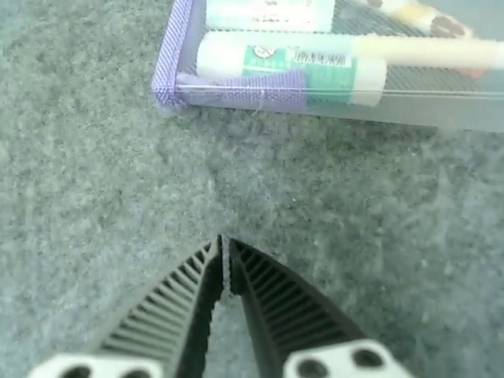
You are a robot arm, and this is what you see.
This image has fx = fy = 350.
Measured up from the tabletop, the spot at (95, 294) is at 0 inches.
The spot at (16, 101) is 0 inches above the tabletop.
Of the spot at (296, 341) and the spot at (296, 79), the spot at (296, 341) is higher.
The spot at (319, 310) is 2 inches above the tabletop.
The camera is 6 inches above the tabletop.
